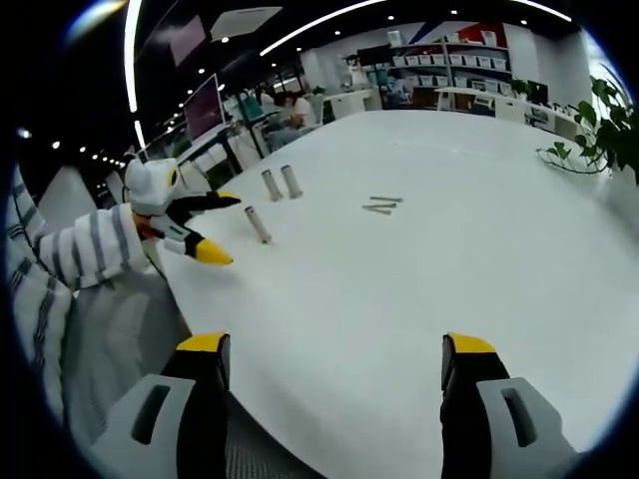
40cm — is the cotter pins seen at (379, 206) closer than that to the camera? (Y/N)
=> Y
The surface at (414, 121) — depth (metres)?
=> About 0.669m.
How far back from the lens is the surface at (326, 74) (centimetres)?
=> I'd estimate 424.0cm.
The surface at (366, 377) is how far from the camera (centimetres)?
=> I'd estimate 14.4cm.
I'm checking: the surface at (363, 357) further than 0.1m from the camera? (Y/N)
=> Y
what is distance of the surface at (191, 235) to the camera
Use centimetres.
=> Its depth is about 22.7cm.
